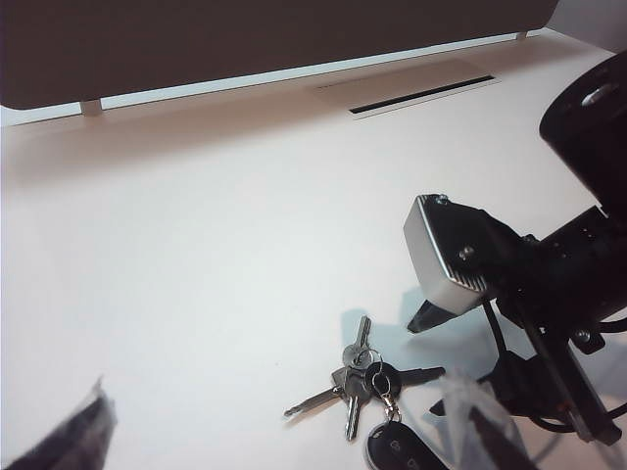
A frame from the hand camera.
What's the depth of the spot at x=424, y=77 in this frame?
81.1cm
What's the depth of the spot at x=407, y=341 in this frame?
35.7cm
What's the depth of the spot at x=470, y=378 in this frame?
33.9cm
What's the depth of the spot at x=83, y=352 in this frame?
31.0cm
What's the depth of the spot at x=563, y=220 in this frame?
52.0cm
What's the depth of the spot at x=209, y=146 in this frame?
53.5cm
